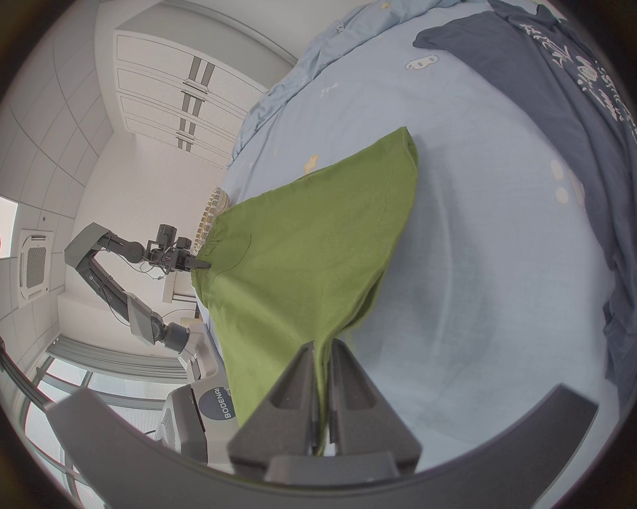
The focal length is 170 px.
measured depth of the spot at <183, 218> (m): 2.502
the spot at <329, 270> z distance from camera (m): 0.148
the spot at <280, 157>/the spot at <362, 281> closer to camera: spot at <362, 281>
